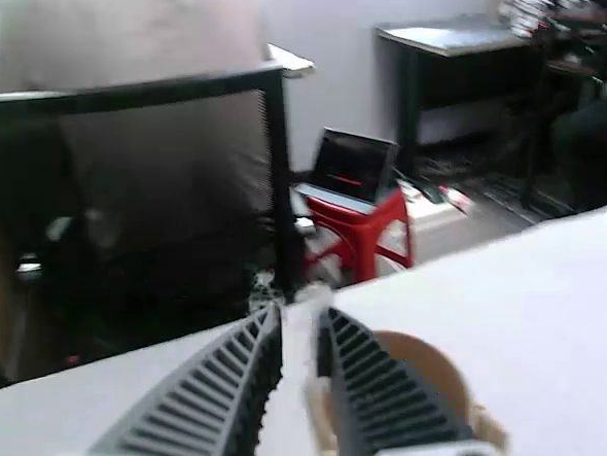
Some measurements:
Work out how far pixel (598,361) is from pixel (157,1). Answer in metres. 0.705 metres
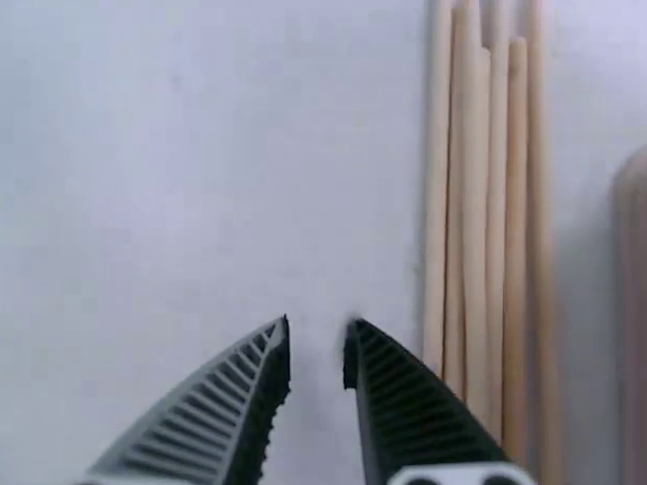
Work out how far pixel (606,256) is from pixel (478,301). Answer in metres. 0.041 metres
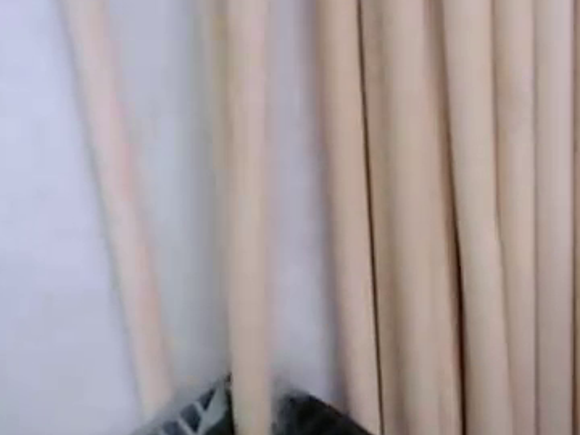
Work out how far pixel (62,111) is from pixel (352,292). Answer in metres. 0.053 metres
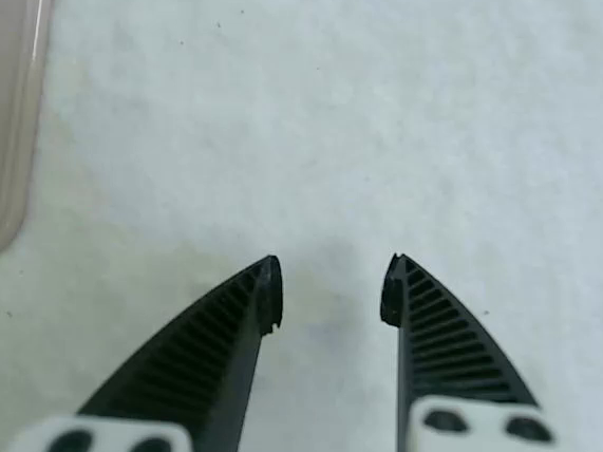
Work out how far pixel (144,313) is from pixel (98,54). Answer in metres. 0.108 metres
